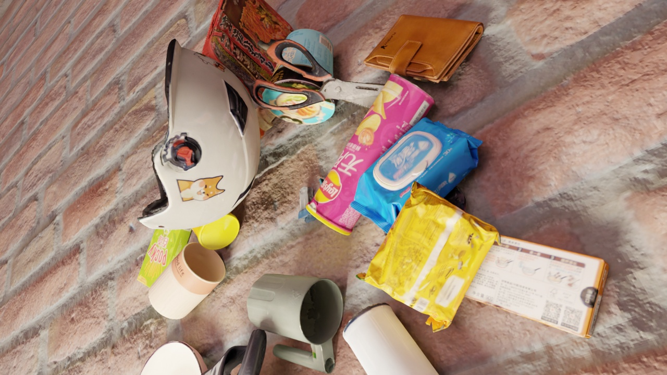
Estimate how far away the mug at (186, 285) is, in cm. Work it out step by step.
Opposite edges: (156, 311), (216, 251)
Physical span across the line of sight ≈ 14.2 cm
Span in the image = √((216 - 156)² + (311 - 251)²) = 85 px
Focal length ≈ 480 px
Distance from the camera = focal length · physical span / span in the image = 480 · 14.2 / 85 = 80.2 cm
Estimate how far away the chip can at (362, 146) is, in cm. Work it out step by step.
Opposite edges: (413, 83), (324, 224)
Physical span across the line of sight ≈ 22.2 cm
Span in the image = √((413 - 324)² + (224 - 83)²) = 167 px
Distance from the camera = focal length · physical span / span in the image = 480 · 22.2 / 167 = 63.8 cm
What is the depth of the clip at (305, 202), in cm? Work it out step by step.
Opposite edges: (303, 186), (308, 222)
Physical span across the line of sight ≈ 5.5 cm
Span in the image = √((308 - 303)² + (222 - 186)²) = 36 px
Distance from the camera = focal length · physical span / span in the image = 480 · 5.5 / 36 = 73.3 cm
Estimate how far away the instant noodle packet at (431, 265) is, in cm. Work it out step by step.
Opposite edges: (460, 208), (405, 305)
Physical span across the line of sight ≈ 11.8 cm
Span in the image = √((460 - 405)² + (305 - 208)²) = 112 px
Distance from the camera = focal length · physical span / span in the image = 480 · 11.8 / 112 = 50.6 cm
